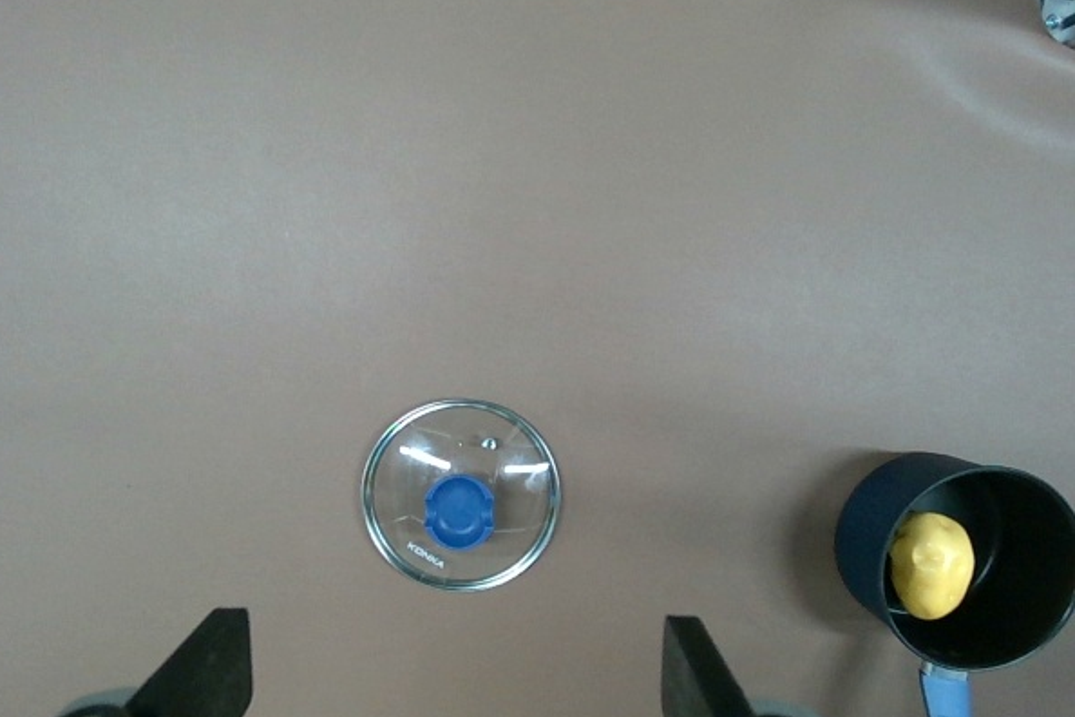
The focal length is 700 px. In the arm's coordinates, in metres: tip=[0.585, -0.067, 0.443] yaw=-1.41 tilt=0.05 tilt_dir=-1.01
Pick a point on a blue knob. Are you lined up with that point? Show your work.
Blue knob: pixel (456, 516)
Where the gripper would land: (469, 425)
Offset right in the image ≈ -0.011 m
Offset up in the image ≈ -0.068 m
Image right, in the arm's axes = (cos(yaw), sin(yaw)) = (cos(-1.41), sin(-1.41)) = (0.160, -0.987)
Image up, in the arm's axes = (-sin(yaw), cos(yaw)) = (0.987, 0.160)
Move = offset right × image right + offset up × image up = -0.011 × (0.160, -0.987) + (-0.068) × (0.987, 0.160) = (-0.069, 0.000) m
New position = tip + move = (0.585, -0.067) + (-0.069, 0.000) = (0.516, -0.067) m
Length of the move = √((-0.069)² + 0.000²) = 0.069 m
Lined up (within 0.02 m)? 0.069 ≥ 0.02, so no
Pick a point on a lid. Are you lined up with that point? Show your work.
Lid: pixel (462, 480)
Where the gripper would land: (469, 425)
Offset right in the image ≈ -0.006 m
Offset up in the image ≈ -0.039 m
Image right, in the arm's axes = (cos(yaw), sin(yaw)) = (cos(-1.41), sin(-1.41)) = (0.160, -0.987)
Image up, in the arm's axes = (-sin(yaw), cos(yaw)) = (0.987, 0.160)
Move = offset right × image right + offset up × image up = -0.006 × (0.160, -0.987) + (-0.039) × (0.987, 0.160) = (-0.039, 0.000) m
New position = tip + move = (0.585, -0.067) + (-0.039, 0.000) = (0.546, -0.067) m
Length of the move = √((-0.039)² + 0.000²) = 0.039 m
Lined up (within 0.02 m)? 0.039 ≥ 0.02, so no
